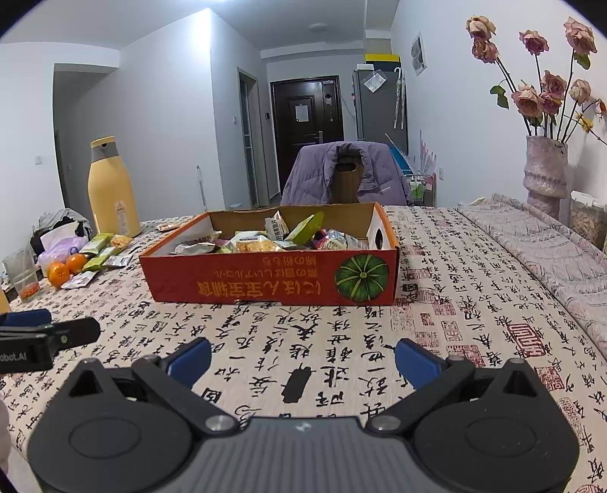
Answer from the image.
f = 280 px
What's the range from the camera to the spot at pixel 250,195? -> 362.1 centimeters
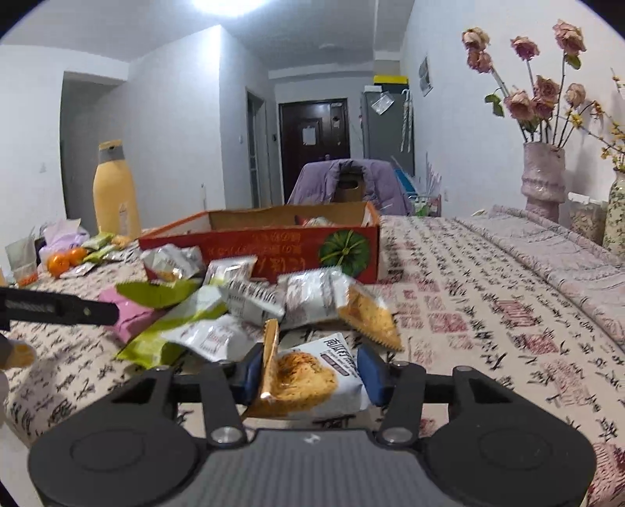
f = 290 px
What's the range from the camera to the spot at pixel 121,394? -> 6.6 centimeters
